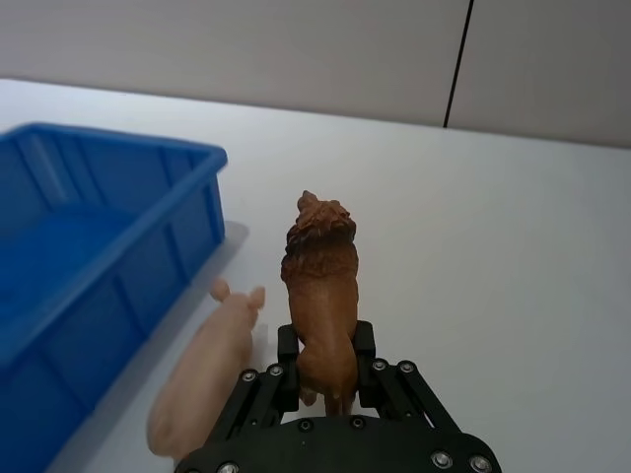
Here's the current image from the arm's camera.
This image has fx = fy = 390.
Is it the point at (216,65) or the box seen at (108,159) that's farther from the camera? The point at (216,65) sits farther back.
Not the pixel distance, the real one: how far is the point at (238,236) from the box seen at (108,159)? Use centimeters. It comes to 11.7 cm.
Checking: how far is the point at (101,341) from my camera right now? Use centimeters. Estimated at 19.0 cm.
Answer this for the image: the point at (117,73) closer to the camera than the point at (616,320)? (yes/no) no
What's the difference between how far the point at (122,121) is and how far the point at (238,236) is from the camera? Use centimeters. It's 17.6 cm farther away.
